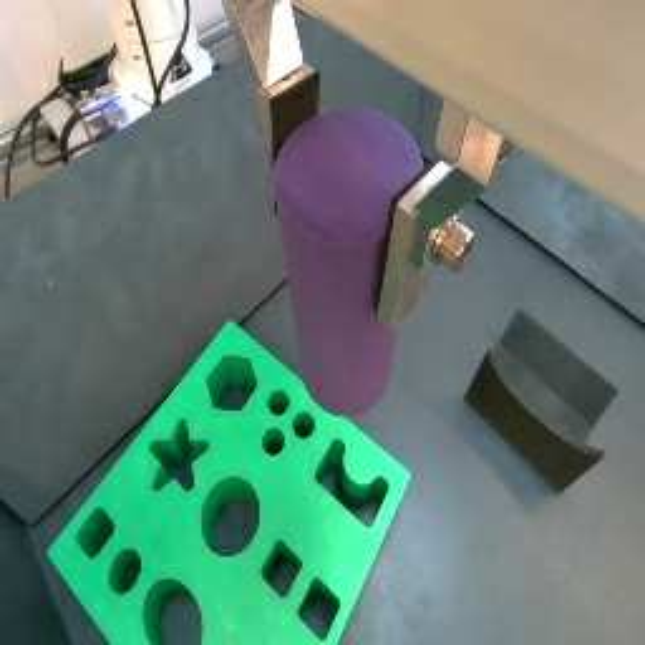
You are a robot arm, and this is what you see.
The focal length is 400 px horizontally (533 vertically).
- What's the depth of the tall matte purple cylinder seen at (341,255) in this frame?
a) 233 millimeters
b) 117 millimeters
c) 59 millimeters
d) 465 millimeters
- b
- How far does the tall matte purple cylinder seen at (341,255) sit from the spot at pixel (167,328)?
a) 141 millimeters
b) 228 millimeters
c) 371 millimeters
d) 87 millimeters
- c
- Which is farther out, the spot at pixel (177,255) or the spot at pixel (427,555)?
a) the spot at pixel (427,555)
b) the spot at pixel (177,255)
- b
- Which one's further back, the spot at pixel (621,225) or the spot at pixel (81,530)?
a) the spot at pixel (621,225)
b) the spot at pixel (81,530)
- a
